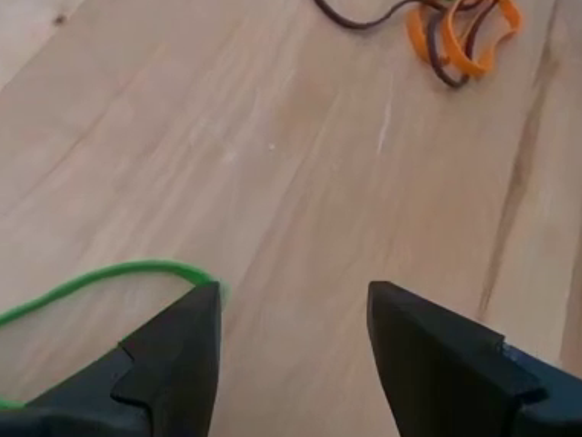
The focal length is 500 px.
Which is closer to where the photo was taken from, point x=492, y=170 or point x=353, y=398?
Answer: point x=353, y=398
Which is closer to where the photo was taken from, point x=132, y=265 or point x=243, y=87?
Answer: point x=132, y=265
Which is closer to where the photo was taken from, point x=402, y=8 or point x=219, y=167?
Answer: point x=219, y=167
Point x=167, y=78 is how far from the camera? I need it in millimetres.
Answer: 169 mm
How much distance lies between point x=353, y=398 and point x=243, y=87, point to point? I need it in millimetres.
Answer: 116 mm
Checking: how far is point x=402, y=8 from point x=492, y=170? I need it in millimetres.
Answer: 86 mm
